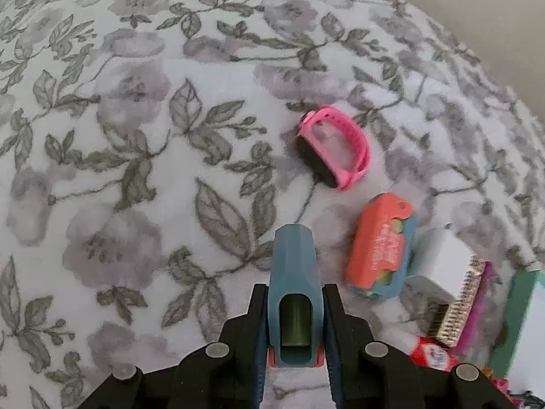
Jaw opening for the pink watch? About 62 millimetres.
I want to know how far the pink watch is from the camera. About 204 millimetres.
